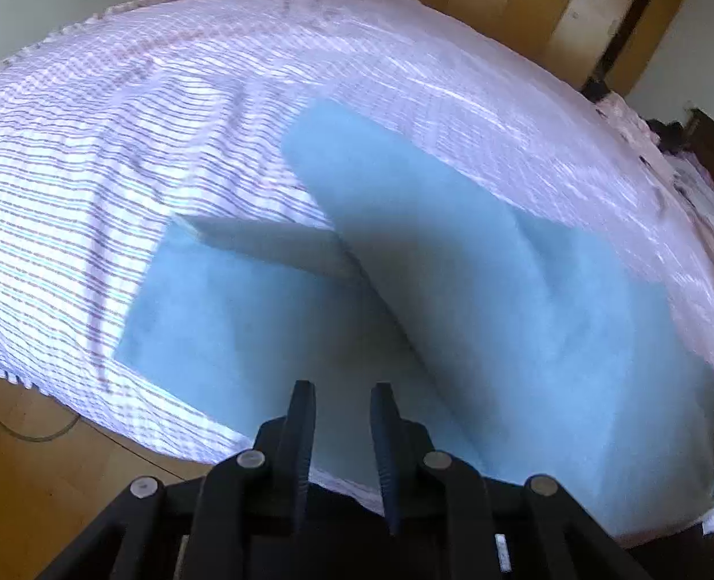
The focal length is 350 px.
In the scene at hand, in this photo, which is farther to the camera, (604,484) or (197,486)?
(604,484)

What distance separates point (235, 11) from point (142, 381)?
1.614ft

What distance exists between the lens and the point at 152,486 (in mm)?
61

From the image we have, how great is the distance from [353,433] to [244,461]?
0.087 m

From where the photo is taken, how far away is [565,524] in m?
0.053

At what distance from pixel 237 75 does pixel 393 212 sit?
0.197 meters

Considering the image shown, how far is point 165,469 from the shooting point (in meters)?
0.477

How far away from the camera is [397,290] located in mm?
182

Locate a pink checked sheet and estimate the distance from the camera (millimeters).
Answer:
(137,129), 181 millimeters

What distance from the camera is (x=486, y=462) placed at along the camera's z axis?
0.523ft

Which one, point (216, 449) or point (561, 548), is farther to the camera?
point (216, 449)

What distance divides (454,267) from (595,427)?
146 mm

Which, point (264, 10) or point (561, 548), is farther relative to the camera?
point (264, 10)

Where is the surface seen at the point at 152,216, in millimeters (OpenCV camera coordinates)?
(-114, -43, 171)

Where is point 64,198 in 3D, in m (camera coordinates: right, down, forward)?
(-0.175, -0.057, 0.152)

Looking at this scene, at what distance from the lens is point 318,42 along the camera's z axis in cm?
33.5

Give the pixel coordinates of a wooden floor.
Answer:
(11, 484)

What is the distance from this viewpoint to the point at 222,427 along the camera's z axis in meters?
0.143

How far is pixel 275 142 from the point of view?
0.204 meters
